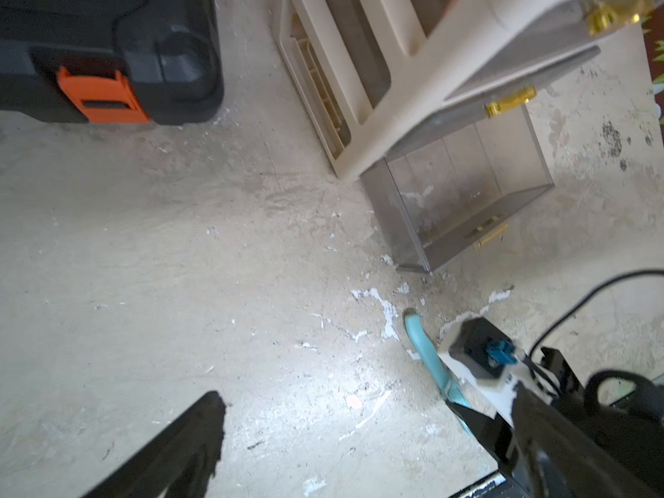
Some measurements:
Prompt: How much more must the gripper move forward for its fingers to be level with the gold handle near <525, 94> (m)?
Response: 0.177m from the fingertips.

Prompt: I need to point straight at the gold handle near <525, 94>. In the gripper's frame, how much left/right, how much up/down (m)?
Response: It's 0.113m right and 0.080m up.

